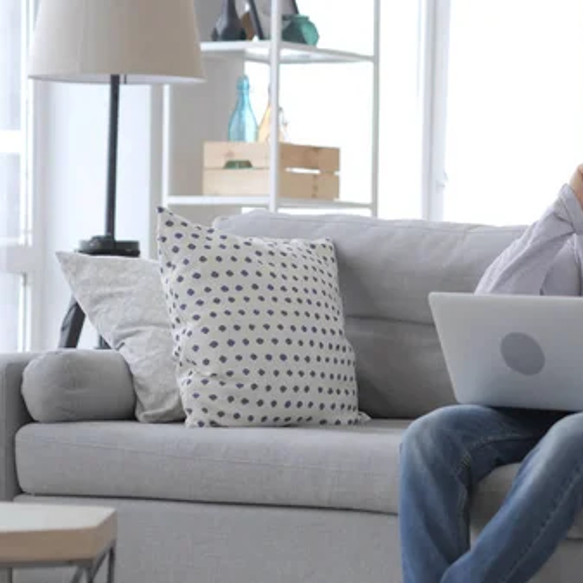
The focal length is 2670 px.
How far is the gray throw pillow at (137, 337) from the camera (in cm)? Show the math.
Edges: (105, 256), (174, 421)
Physical size ≈ 37.9 cm
Size in the image = √((174 − 105)² + (421 − 256)²) = 179 px
Depth = focal length × physical size / size in the image = 2670 × 37.9 / 179 = 565.3 cm
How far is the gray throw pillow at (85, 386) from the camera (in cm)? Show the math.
Edges: (20, 388), (133, 383)
Physical size ≈ 22.4 cm
Size in the image = √((133 − 20)² + (388 − 383)²) = 113 px
Depth = focal length × physical size / size in the image = 2670 × 22.4 / 113 = 529.3 cm
